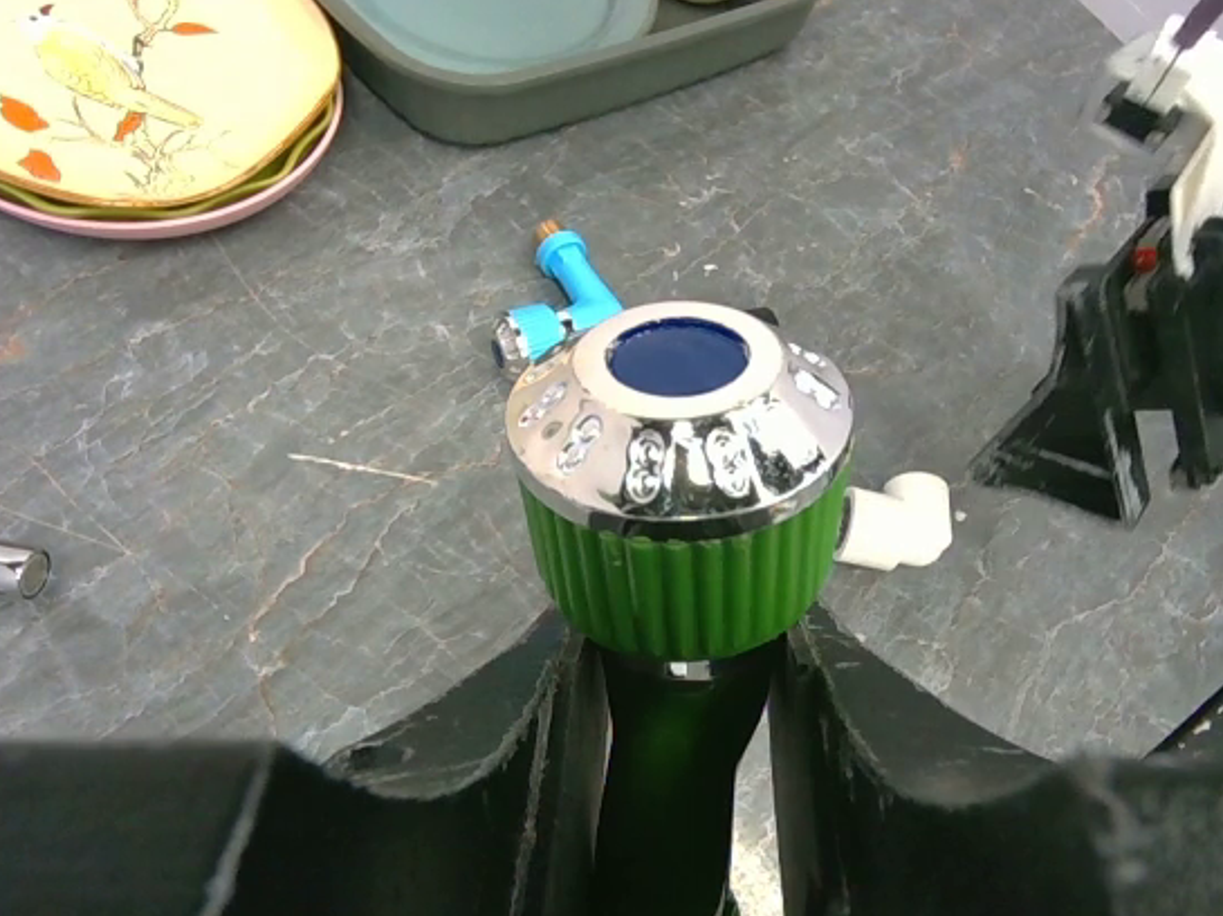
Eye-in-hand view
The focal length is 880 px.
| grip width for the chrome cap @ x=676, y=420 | 1.5 in |
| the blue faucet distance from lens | 16.8 in |
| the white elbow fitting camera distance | 17.0 in |
